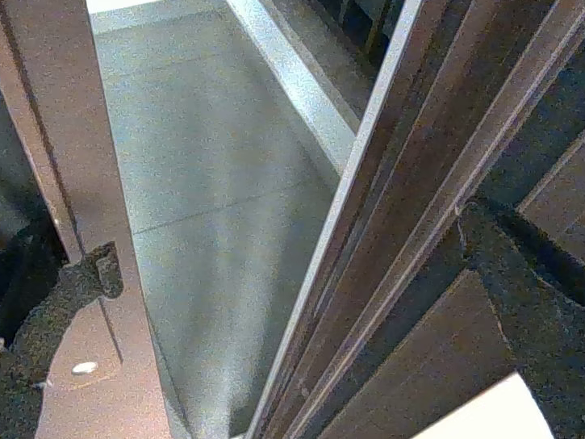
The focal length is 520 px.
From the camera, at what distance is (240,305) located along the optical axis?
4.030 ft

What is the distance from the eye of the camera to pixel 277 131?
4.986ft

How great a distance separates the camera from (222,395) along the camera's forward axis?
111.4 centimetres

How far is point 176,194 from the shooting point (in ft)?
4.457

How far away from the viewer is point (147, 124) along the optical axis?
57.50 inches

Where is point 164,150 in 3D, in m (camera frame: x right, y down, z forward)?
(-0.367, -0.193, 1.426)

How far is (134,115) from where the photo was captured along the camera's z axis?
1.469 meters

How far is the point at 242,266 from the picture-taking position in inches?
50.38

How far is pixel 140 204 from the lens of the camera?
52.17 inches

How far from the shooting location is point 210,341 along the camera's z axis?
1170 millimetres
